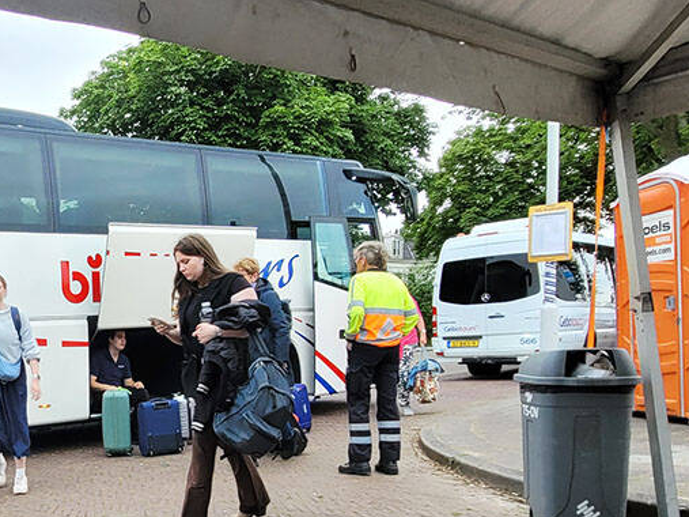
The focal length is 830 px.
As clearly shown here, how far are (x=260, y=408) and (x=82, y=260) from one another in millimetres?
5198

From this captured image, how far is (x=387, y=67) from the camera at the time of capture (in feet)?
12.6

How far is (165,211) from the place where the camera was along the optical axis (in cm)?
1034

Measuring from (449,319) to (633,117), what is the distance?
13.6 meters

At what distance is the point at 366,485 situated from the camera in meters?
7.08

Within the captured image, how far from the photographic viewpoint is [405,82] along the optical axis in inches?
156

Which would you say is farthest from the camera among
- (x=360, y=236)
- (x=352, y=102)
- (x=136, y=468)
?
(x=352, y=102)

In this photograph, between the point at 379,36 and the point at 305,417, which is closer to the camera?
the point at 379,36

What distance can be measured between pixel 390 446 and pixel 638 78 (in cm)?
393

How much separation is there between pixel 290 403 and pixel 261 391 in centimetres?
25

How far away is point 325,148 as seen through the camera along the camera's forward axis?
72.3 feet

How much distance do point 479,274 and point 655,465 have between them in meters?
13.3

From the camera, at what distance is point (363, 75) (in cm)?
372

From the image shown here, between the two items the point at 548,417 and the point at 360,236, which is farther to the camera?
the point at 360,236

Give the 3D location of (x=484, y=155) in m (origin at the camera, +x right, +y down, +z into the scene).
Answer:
(4.25, -3.17, 26.31)

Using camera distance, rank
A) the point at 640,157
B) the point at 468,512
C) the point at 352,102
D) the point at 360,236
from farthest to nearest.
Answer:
the point at 352,102
the point at 640,157
the point at 360,236
the point at 468,512

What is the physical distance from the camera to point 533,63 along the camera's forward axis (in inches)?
185

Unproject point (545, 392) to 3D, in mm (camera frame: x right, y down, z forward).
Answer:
(1165, 784, 5071)

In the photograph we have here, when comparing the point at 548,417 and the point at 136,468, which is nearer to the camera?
the point at 548,417

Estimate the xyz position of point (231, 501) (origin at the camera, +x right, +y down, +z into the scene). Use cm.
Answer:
(-89, 190, 651)

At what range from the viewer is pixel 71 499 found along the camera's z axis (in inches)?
266

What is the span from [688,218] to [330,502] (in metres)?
4.80

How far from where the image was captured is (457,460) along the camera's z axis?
7.71 meters
